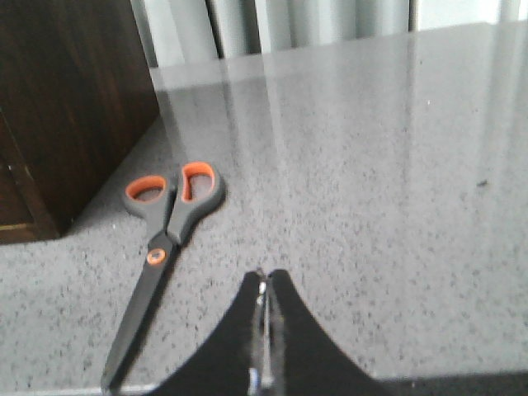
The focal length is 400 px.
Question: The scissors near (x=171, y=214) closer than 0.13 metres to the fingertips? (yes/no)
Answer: no

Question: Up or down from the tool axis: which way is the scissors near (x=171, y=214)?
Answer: down

